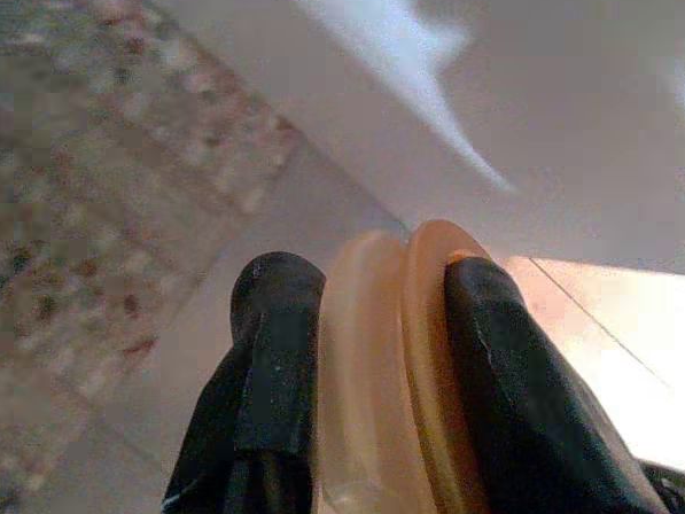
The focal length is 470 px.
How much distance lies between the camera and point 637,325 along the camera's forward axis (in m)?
0.699

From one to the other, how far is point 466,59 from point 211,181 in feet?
1.652

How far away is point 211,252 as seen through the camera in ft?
2.119

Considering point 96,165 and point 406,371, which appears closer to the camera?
point 406,371

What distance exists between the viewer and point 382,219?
65.9cm

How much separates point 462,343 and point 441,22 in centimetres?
15.3

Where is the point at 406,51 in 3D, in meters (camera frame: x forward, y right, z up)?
(0.220, 0.030, 0.097)

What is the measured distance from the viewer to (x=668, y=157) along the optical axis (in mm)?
152

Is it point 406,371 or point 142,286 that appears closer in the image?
point 406,371

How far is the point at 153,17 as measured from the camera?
612mm

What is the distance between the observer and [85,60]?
2.007 feet

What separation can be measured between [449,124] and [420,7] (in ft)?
0.279

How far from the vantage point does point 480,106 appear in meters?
0.213

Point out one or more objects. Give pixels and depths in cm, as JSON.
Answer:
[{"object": "orange jar", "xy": [403, 373], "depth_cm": 6.8}]

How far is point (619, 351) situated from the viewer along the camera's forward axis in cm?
69.9

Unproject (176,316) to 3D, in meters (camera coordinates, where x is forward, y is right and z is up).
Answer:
(0.651, -0.232, -0.083)

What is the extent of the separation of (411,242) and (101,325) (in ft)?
2.167

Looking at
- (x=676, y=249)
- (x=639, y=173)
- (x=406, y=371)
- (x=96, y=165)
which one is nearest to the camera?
(x=406, y=371)
